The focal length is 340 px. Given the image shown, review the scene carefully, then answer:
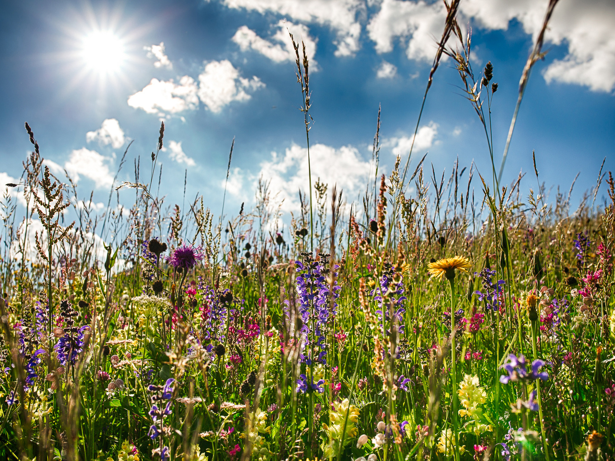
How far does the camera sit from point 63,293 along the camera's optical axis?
3399 mm

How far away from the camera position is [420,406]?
172 centimetres

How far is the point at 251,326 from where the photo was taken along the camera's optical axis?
2642 millimetres

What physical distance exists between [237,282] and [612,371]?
12.8 ft

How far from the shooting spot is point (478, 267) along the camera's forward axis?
8.66ft

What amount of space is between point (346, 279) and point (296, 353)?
1795 millimetres

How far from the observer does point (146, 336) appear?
1.95 metres

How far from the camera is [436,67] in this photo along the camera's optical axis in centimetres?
112

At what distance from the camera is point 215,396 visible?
6.59 ft

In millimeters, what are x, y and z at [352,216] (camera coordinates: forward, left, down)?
(1125, -152, -44)

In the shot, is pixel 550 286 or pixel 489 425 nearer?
pixel 489 425

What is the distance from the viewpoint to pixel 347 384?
74.1 inches

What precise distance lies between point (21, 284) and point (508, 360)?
14.0 feet

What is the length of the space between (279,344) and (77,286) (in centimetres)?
294

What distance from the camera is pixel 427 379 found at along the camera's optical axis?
5.40 ft

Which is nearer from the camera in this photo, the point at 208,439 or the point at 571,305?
the point at 208,439

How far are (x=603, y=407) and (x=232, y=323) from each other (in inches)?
75.0

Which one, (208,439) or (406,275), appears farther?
(406,275)

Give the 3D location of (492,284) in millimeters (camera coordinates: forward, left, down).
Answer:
(2306, -1299, 382)

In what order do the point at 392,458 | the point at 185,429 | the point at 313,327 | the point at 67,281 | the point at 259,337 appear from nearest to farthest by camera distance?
1. the point at 185,429
2. the point at 392,458
3. the point at 313,327
4. the point at 67,281
5. the point at 259,337

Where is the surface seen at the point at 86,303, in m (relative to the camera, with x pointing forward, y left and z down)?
(2.97, 1.89, 0.63)

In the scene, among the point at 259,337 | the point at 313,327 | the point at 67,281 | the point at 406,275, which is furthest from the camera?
the point at 406,275

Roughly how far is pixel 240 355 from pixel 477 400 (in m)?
1.31
